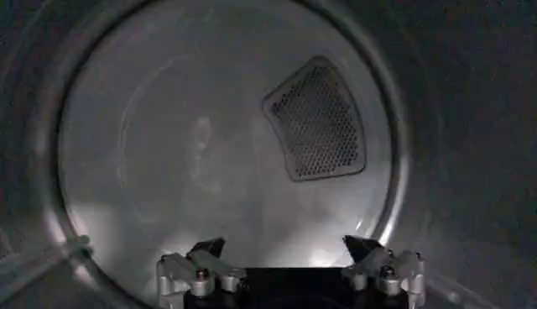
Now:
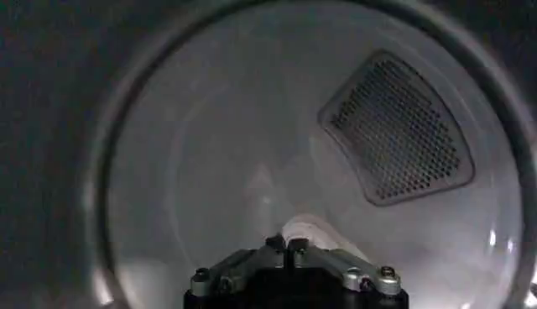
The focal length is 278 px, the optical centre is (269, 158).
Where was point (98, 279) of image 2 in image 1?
[52, 219]
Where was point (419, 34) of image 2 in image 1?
[350, 51]
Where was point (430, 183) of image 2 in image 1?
[334, 169]
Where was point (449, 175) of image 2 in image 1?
[348, 164]
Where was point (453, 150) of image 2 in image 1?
[355, 147]
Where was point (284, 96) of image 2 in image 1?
[235, 79]
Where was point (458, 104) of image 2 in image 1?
[366, 113]
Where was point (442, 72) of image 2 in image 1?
[361, 86]
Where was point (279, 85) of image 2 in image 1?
[233, 68]
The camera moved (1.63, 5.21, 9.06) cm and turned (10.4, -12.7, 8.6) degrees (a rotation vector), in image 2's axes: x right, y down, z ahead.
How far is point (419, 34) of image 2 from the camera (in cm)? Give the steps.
In image 1: (350, 51)
Lens distortion: small
Without the rotation = (350, 51) rotated by (-10.4, 12.7, -8.6) degrees = (401, 84)
Shift in y = 84 - 34 = 50 px
Pixels from centre = 84 - 158 = -74 px
Depth = (focal length * move down - pixels from centre * move ahead) / shift = (278 * 5.21 - (-74) * 9.06) / 50 = (1448.38 - (-670.44)) / 50 = 2118.82 / 50 = 42.4 cm
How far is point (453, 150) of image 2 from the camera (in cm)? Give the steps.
In image 1: (355, 147)
Lens distortion: small
Without the rotation = (355, 147) rotated by (-10.4, 12.7, -8.6) degrees = (430, 180)
Shift in y = 180 - 150 = 30 px
Pixels from centre = 180 - 158 = 22 px
Depth = (focal length * move down - pixels from centre * move ahead) / shift = (278 * 5.21 - 22 * 9.06) / 30 = (1448.38 - 199.32) / 30 = 1249.06 / 30 = 41.6 cm
